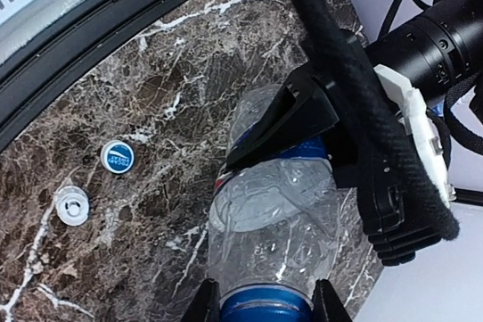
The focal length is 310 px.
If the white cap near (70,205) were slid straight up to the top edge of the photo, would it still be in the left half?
yes
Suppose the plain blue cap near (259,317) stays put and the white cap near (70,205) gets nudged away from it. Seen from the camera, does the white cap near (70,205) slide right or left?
left
